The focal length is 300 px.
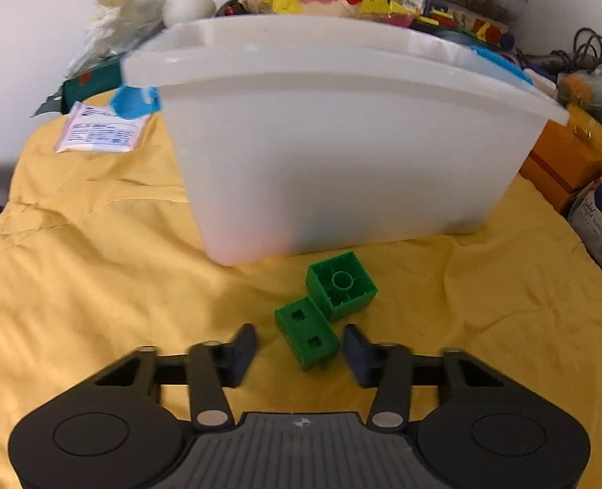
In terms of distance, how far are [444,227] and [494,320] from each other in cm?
8.3

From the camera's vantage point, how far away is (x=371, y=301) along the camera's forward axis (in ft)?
0.595

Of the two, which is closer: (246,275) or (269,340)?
(269,340)

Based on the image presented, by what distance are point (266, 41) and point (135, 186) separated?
17.4 cm

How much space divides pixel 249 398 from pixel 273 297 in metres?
0.064

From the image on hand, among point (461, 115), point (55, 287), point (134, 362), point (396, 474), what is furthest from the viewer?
point (55, 287)

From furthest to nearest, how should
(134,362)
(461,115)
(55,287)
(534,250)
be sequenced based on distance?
1. (534,250)
2. (55,287)
3. (461,115)
4. (134,362)

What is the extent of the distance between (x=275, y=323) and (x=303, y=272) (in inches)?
1.62

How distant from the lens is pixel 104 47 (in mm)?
335

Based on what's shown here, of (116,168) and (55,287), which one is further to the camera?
(116,168)

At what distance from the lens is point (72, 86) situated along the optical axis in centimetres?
30.6

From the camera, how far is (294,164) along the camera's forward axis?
142 millimetres

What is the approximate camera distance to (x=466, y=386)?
0.065 metres

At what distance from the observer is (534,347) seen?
158 millimetres

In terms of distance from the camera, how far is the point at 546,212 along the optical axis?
0.852ft

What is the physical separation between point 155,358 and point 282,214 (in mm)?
108

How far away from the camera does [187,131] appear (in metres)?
0.115

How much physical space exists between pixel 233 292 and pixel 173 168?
5.92 inches

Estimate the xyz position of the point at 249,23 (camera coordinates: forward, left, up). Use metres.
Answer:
(0.201, 0.043, 0.194)

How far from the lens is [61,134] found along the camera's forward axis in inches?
10.18

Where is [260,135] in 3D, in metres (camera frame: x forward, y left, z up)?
(0.123, 0.018, 0.048)

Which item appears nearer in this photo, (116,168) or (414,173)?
(414,173)

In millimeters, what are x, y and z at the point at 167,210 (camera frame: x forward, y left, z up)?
(217, 105, 28)
